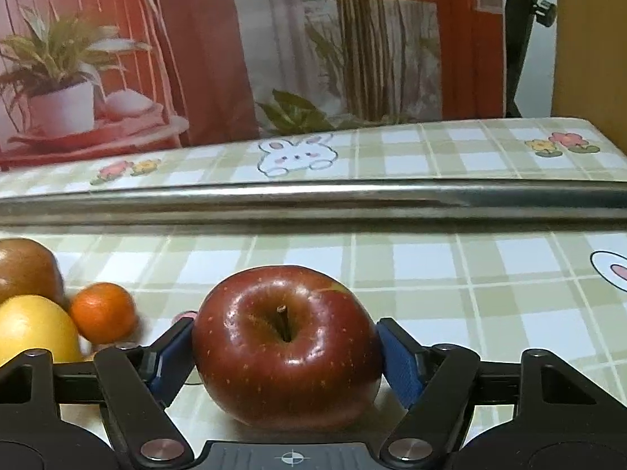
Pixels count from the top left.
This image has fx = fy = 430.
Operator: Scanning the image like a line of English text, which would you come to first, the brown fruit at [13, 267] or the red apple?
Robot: the brown fruit
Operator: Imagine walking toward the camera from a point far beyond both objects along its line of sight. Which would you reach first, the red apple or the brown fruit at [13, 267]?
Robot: the brown fruit
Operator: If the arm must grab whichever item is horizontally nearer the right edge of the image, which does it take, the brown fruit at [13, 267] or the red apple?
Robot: the red apple
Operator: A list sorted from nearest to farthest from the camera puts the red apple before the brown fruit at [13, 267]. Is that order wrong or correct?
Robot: correct
